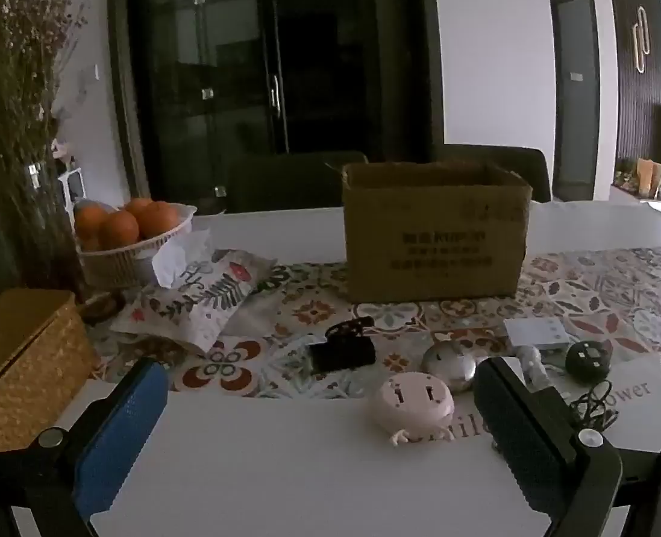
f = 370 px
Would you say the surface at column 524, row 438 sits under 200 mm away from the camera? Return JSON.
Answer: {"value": true}
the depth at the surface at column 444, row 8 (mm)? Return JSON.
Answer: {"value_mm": 1262}
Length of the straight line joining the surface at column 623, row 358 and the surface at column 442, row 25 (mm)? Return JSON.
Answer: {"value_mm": 1522}
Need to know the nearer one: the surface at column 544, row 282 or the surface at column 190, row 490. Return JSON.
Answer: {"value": "surface at column 190, row 490"}
